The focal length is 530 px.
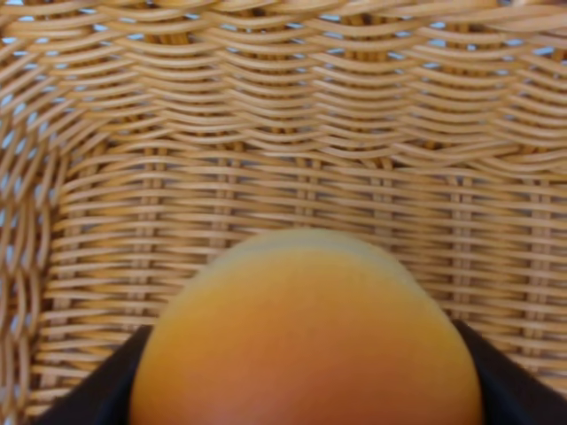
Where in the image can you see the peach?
(306, 336)

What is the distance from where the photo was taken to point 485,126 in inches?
6.47

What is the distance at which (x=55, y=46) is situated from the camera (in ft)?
0.492

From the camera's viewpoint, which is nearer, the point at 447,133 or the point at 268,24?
the point at 268,24

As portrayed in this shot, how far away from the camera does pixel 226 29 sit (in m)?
0.143

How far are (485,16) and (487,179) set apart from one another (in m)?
0.063

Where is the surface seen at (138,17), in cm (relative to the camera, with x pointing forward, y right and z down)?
(13.8, -3.7, -5.1)

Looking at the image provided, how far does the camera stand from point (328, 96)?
16.0cm

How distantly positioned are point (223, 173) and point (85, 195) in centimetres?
4.8

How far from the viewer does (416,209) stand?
0.584ft

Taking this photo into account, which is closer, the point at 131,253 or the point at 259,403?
the point at 259,403

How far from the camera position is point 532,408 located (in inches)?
3.78

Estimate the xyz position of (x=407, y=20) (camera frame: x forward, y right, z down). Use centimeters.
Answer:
(13.3, 3.1, -4.8)

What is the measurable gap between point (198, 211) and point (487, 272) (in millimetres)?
98

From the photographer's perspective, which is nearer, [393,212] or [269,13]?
[269,13]

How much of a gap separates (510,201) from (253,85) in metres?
0.092

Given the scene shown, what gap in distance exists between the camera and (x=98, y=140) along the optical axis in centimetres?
18.3

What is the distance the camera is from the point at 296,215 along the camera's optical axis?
180 mm
